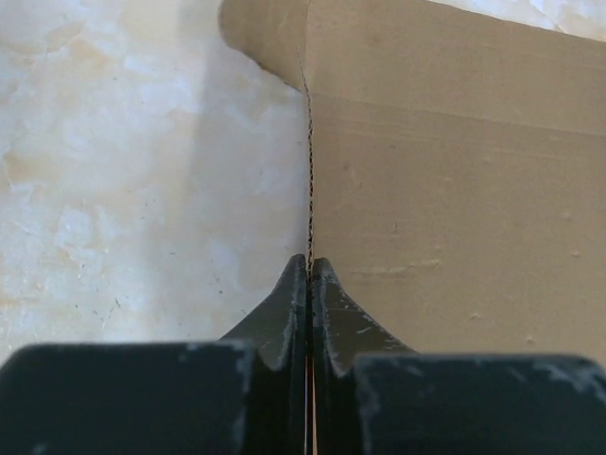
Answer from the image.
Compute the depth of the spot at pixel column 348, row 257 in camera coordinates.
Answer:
Approx. 20.4 centimeters
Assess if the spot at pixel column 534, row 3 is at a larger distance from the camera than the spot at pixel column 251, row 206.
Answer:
Yes
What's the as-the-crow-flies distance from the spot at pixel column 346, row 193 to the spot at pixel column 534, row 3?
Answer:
Approx. 16.3 centimeters
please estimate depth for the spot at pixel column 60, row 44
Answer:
Approx. 18.3 centimeters
